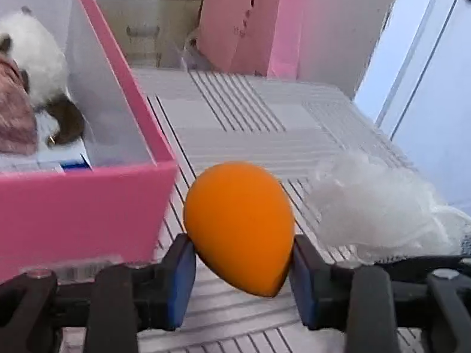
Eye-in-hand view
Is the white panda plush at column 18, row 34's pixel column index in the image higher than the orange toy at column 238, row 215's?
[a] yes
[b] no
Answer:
b
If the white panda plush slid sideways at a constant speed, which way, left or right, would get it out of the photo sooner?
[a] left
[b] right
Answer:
a
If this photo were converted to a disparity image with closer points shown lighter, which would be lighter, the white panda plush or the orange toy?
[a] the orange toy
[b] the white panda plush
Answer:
a
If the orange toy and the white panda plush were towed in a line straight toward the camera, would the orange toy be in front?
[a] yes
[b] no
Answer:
a
